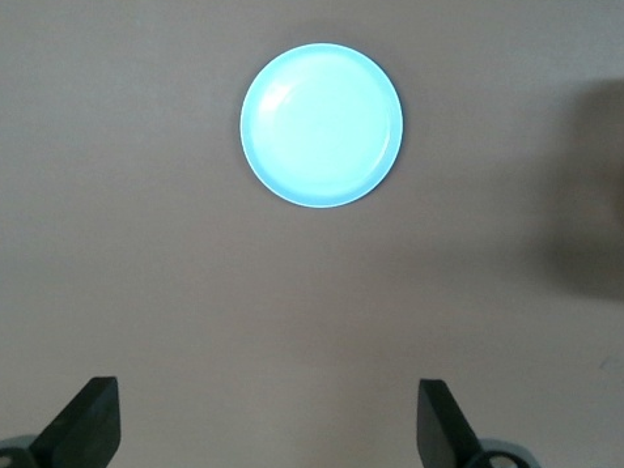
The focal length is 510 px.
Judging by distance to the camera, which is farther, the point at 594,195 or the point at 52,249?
the point at 52,249

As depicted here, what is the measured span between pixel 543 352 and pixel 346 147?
0.35 meters

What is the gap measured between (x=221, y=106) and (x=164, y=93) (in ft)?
0.23

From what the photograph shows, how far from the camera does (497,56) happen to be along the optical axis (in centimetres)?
56.7

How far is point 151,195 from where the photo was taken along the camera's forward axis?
24.52 inches

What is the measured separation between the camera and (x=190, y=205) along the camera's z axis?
0.62 metres

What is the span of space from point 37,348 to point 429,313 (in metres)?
0.52

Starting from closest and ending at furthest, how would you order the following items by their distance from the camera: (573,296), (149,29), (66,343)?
(149,29), (573,296), (66,343)

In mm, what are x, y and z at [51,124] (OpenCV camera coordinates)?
(-322, -135, 611)

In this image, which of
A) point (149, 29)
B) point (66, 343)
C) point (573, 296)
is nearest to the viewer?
point (149, 29)

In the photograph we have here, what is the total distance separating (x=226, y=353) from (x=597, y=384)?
46.7cm

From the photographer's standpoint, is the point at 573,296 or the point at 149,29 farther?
the point at 573,296

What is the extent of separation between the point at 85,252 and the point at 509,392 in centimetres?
56.8

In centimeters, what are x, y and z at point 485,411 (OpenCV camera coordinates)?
(22.2, 22.6, 65.8)

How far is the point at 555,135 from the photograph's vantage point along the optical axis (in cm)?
58.1

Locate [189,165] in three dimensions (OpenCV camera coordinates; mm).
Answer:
(-150, -84, 612)

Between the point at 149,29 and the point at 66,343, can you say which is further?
the point at 66,343

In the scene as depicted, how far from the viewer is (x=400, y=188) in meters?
0.60

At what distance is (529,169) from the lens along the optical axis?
0.59 metres

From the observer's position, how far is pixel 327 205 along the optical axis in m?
0.60

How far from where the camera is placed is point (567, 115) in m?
0.58

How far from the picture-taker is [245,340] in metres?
0.66

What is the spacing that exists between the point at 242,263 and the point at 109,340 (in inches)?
8.34
